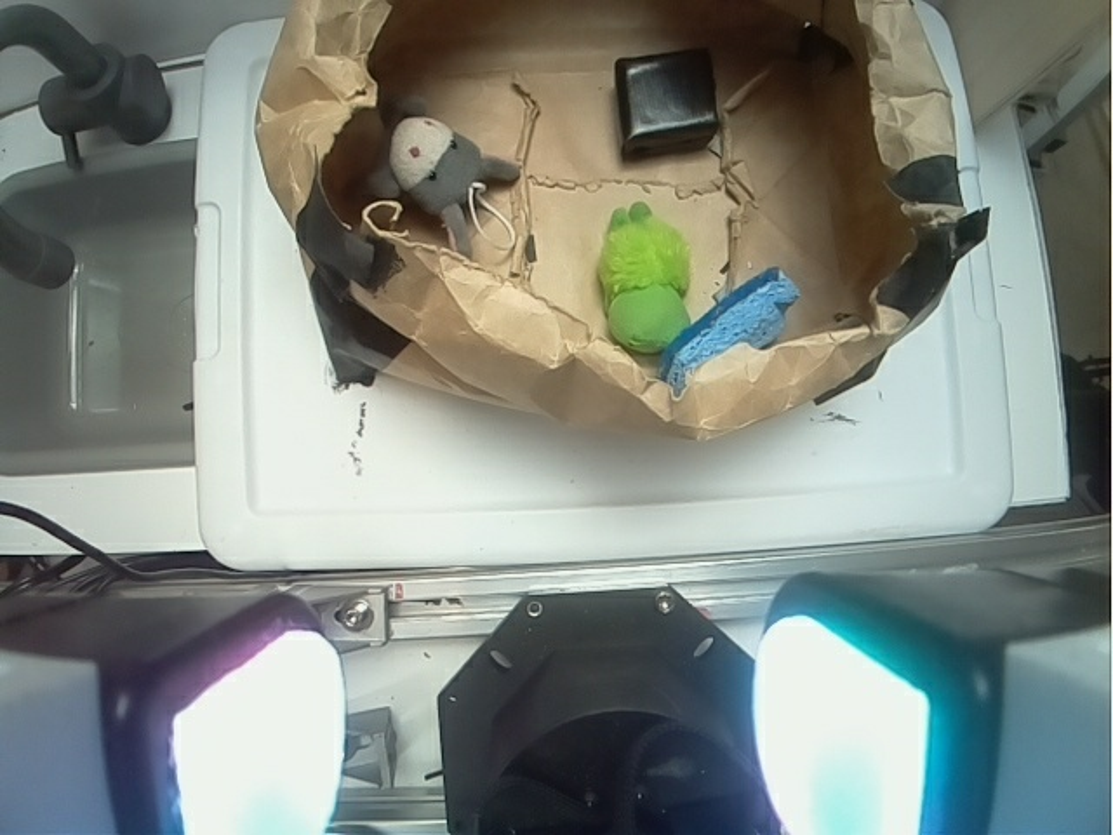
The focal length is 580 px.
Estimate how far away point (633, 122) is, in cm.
27.0
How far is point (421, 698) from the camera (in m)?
0.278
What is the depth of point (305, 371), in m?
0.287
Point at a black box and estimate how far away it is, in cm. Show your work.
Pixel: (670, 103)
Opposite edges: (660, 54), (672, 153)
Size in the image = sqrt((672 - 660)^2 + (153 - 54)^2) = 100 px
Actual size ≈ 4.7 cm
Depth = focal length * actual size / size in the image = 580 * 4.7 / 100 = 27.3 cm
